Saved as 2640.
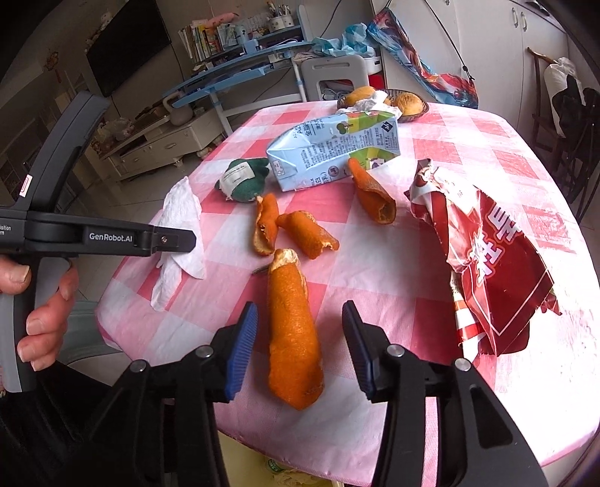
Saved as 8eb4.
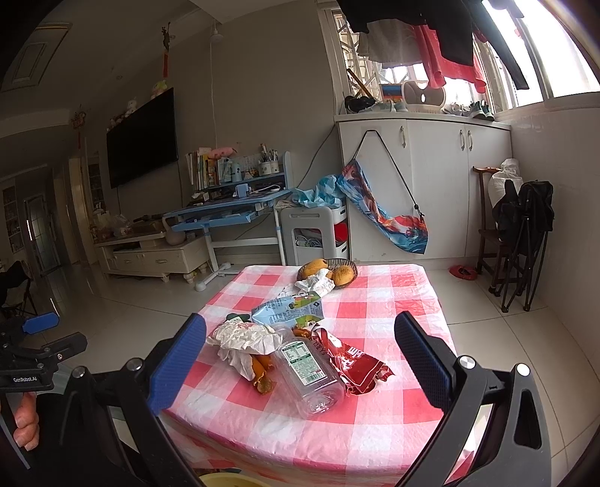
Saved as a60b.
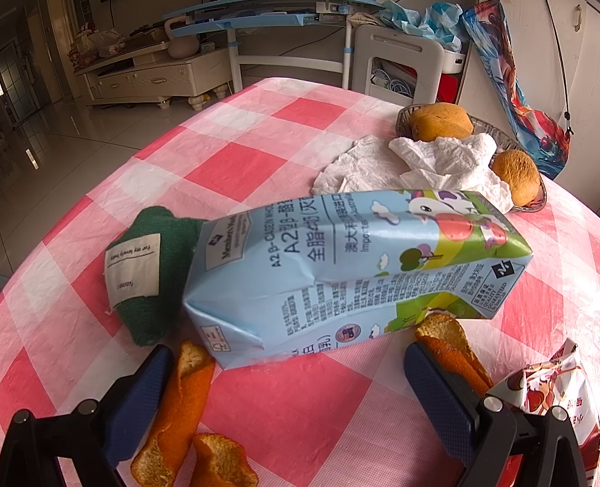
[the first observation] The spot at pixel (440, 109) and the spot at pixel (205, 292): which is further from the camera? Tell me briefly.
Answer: The spot at pixel (440, 109) is further.
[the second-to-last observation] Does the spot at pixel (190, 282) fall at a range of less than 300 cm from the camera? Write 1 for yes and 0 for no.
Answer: 1
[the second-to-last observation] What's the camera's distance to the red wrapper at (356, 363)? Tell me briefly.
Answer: It's 24.0 cm away.
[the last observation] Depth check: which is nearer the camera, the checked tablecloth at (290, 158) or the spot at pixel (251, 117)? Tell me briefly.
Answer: That would be the checked tablecloth at (290, 158).
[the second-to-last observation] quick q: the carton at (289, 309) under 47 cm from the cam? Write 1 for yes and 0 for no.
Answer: 1
